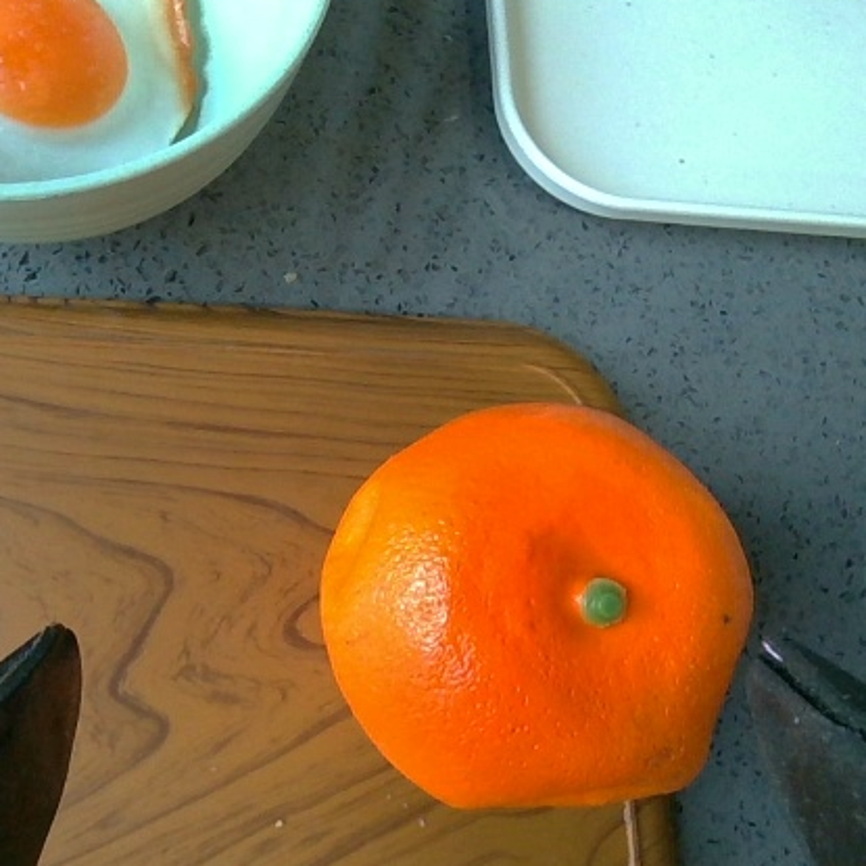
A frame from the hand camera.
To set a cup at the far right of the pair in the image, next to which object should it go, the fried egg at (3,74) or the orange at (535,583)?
The orange

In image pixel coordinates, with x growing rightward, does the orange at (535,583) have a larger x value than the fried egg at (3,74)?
Yes

